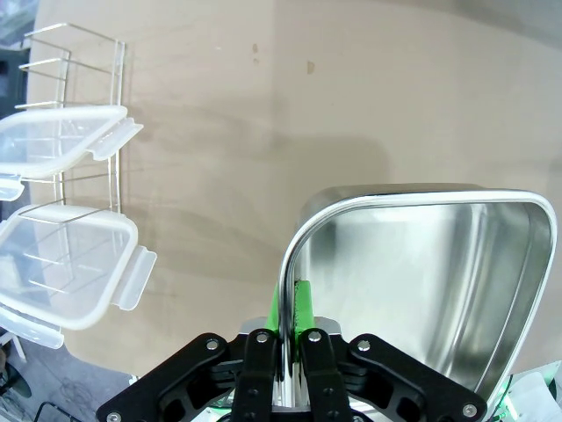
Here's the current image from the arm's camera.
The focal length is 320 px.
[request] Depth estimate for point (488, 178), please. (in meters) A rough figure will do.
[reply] 0.31 meters, roughly.
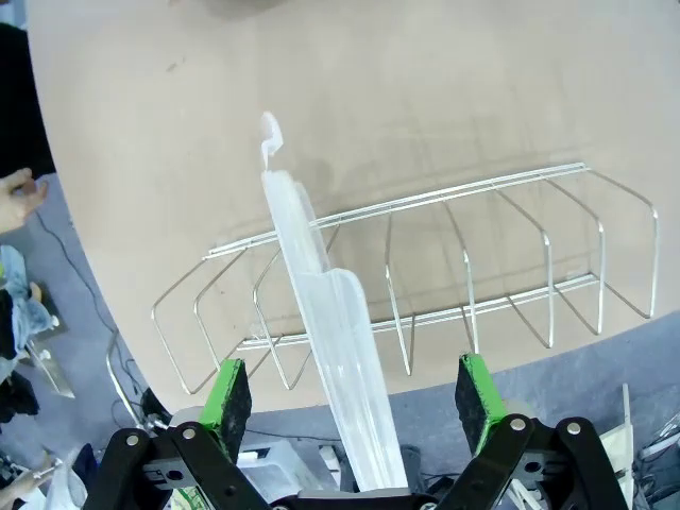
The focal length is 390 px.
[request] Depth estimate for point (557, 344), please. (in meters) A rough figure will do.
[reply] 0.29 meters, roughly.
